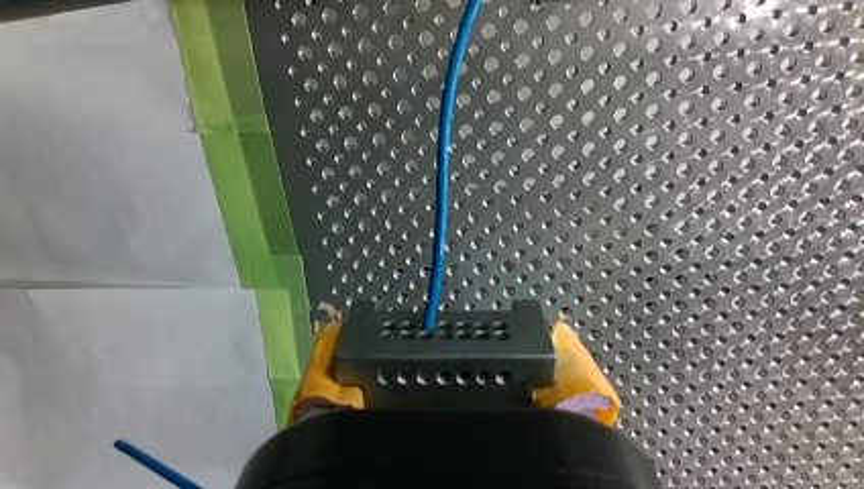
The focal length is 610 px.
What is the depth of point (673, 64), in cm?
38.6
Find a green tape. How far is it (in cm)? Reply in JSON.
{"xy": [210, 25], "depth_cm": 40.1}
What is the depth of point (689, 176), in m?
0.410
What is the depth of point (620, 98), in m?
0.395
